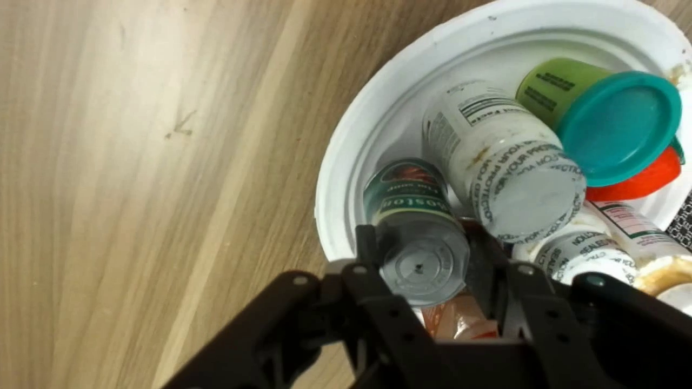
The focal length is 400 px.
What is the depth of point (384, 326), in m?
0.09
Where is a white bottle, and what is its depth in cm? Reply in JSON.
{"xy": [508, 162], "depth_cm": 14.8}
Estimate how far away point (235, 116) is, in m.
0.21
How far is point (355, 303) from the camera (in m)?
0.11
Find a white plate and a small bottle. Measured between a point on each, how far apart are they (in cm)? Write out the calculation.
White plate: pixel (338, 189), depth ≈ 21.7 cm
Small bottle: pixel (424, 265), depth ≈ 15.9 cm
Offset across the image ≈ 4.8 cm
Depth offset = 21.7 − 15.9 = 5.8 cm
Total distance = √(offset across the image² + depth offset²) = √(4.8² + 5.8²) = 7.5 cm
